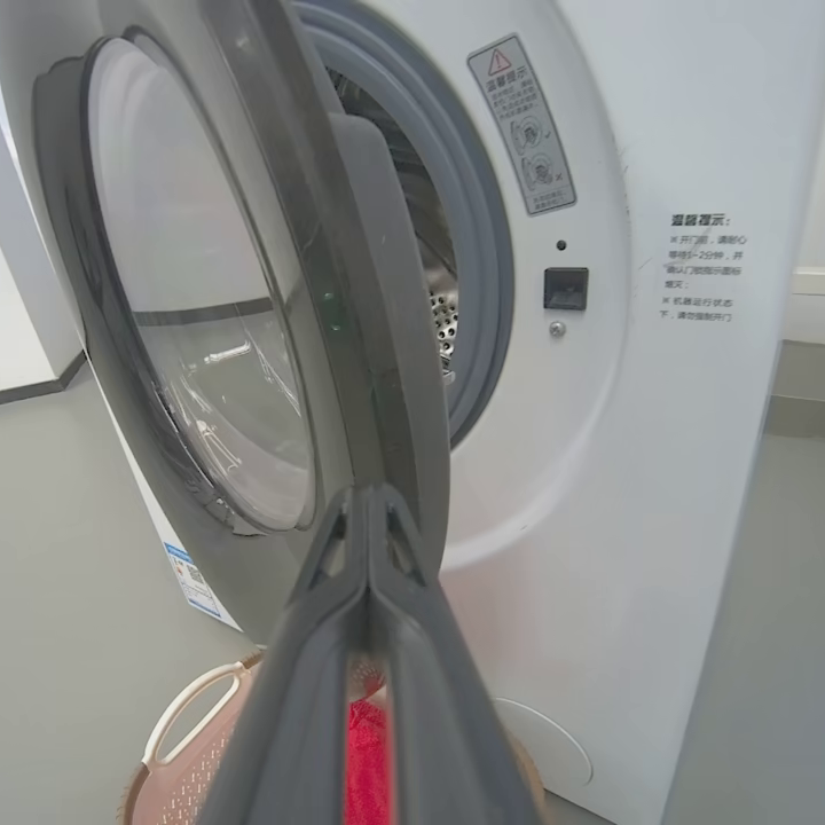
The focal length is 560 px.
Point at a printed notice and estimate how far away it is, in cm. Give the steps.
Location: (500, 64)
Endpoints: (491, 45), (557, 207)
Size in the image = sqrt((557 - 491)**2 + (207 - 45)**2) = 175 px
Actual size ~ 7.9 cm
Depth = focal length * actual size / size in the image = 560 * 7.9 / 175 = 25.3 cm
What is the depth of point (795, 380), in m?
0.859
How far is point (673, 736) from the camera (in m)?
0.347
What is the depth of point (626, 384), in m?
0.270
